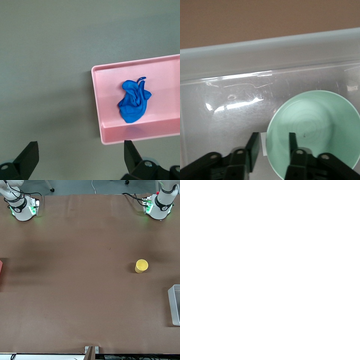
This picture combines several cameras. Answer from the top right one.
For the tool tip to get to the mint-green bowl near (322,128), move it 71mm right, 3mm up and 55mm forward.
